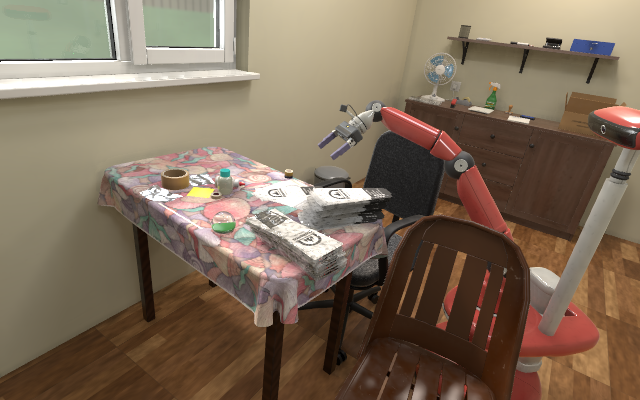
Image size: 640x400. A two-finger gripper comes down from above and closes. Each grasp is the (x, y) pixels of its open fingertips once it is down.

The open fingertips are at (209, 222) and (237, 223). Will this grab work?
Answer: Yes

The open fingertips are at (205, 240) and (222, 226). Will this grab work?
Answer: No

